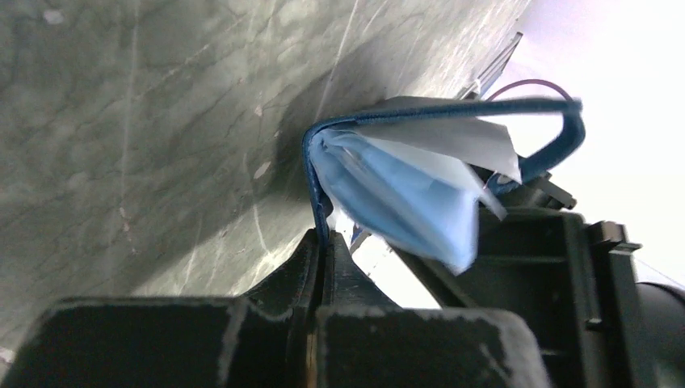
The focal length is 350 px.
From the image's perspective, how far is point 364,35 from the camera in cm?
13.4

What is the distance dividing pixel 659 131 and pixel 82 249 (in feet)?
2.25

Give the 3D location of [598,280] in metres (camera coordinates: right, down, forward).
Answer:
(0.111, 0.036, 0.150)

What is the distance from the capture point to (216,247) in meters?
0.14

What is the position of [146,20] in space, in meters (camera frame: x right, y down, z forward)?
(-0.036, -0.032, 0.064)

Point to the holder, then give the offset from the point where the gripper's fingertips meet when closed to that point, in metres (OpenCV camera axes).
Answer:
(388, 190), offset (0.023, -0.020, -0.020)

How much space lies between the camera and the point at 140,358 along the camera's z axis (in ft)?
0.10

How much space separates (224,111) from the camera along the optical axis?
0.313ft

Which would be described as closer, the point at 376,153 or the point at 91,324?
the point at 91,324

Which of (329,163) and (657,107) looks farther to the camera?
(657,107)

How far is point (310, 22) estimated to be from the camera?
103mm

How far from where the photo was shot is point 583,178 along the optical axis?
0.61 metres

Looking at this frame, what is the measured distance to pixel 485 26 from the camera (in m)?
0.30

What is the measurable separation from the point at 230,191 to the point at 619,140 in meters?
0.65

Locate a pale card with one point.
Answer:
(460,137)

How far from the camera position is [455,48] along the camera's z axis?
10.33 inches

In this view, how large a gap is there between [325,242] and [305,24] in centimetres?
7.1

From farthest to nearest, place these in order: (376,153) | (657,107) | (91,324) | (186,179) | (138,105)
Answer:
1. (657,107)
2. (376,153)
3. (186,179)
4. (138,105)
5. (91,324)
